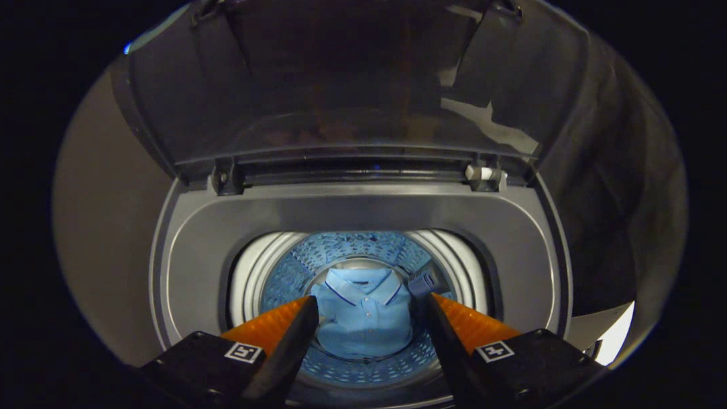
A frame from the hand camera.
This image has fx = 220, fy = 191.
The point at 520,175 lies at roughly 18.7 centimetres from the camera.
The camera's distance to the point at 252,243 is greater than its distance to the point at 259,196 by 4.8 centimetres.
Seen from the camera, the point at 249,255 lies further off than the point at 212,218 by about 3.9 centimetres.
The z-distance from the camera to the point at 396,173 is 18.5 centimetres.
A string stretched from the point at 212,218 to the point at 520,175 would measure 31.7 centimetres.
